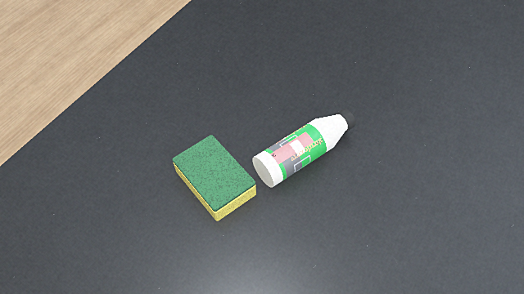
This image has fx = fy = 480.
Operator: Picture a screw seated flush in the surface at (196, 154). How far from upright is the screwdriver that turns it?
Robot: 0 degrees.
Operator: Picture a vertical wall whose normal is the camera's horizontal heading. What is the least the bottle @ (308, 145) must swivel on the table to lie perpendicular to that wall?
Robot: 56 degrees.
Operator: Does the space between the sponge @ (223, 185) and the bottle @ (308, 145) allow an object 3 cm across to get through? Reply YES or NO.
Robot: NO.
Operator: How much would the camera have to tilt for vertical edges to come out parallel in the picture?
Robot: 54 degrees.
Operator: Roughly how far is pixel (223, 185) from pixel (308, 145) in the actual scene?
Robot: 12 cm.
